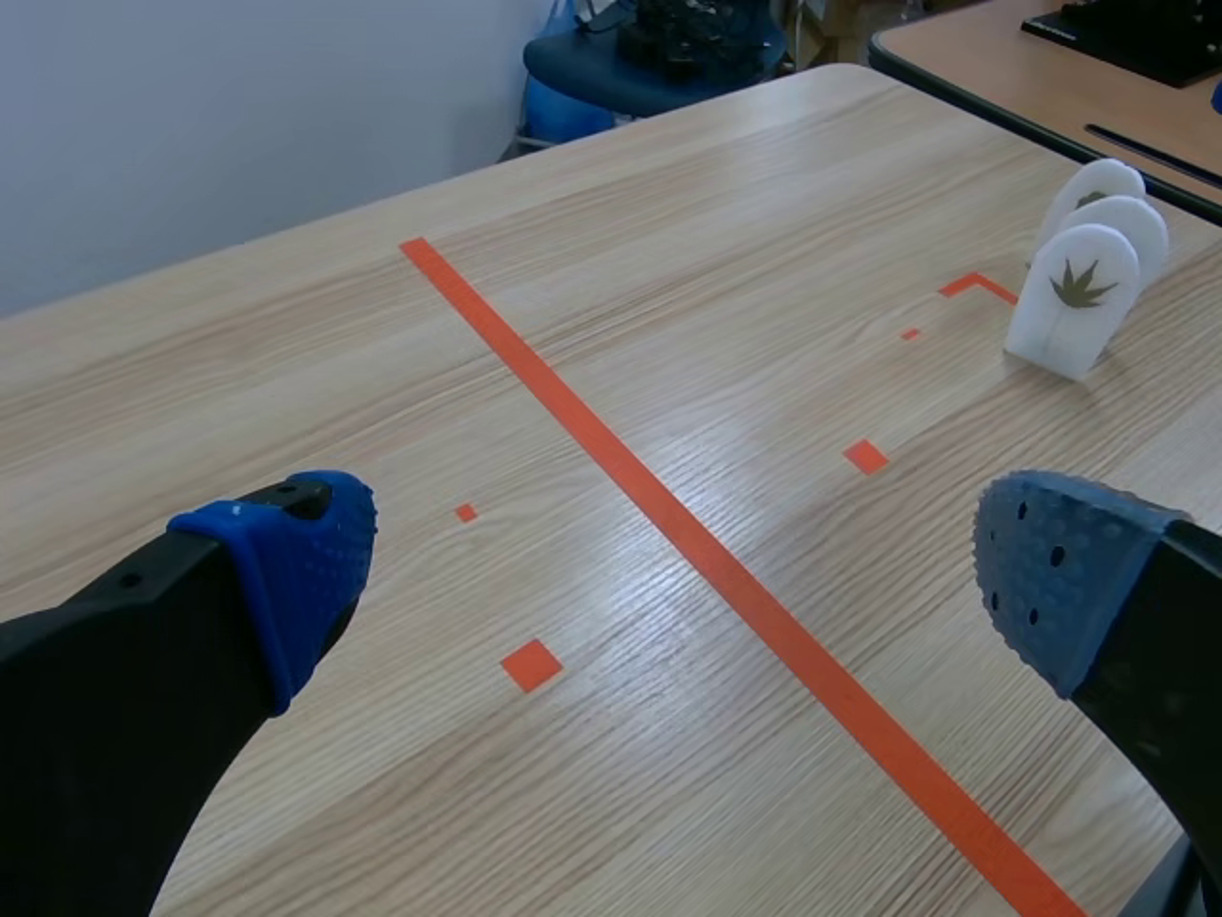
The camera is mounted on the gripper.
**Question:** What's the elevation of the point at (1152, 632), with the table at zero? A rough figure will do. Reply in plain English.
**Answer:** It's 232 mm up.

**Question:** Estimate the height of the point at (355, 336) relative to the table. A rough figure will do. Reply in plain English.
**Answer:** Its height is 0 mm.

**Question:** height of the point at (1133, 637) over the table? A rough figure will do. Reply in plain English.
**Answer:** Its height is 230 mm.

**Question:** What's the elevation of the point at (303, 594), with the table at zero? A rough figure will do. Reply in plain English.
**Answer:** Its height is 222 mm.

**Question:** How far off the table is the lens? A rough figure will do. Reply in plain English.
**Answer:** The camera is at 305 mm.

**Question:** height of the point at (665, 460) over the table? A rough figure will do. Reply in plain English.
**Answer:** Its height is 0 mm.

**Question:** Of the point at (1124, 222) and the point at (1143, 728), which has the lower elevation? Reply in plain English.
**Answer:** The point at (1124, 222) is lower.

